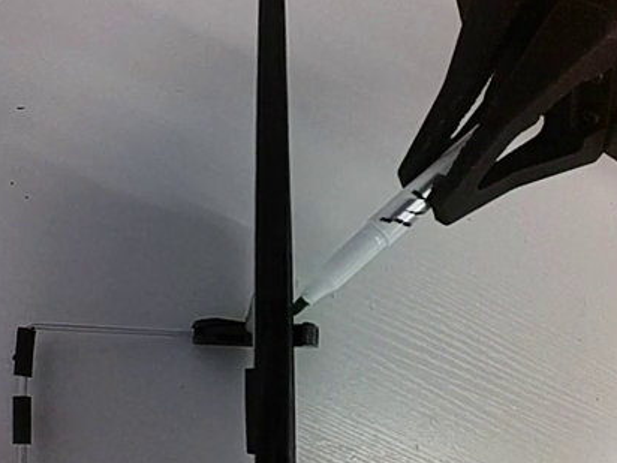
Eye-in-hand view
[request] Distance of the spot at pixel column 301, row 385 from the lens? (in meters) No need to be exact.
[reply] Somewhere near 0.30 m.
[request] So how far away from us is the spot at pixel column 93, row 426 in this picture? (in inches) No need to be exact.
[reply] Close to 10 in.
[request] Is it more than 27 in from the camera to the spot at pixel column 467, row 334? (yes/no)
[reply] No
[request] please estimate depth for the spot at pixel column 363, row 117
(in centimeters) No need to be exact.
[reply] Estimated at 39 cm.
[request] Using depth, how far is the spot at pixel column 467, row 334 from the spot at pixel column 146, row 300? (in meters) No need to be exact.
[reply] Around 0.22 m, point to point.
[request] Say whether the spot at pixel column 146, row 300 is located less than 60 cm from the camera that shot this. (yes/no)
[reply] Yes
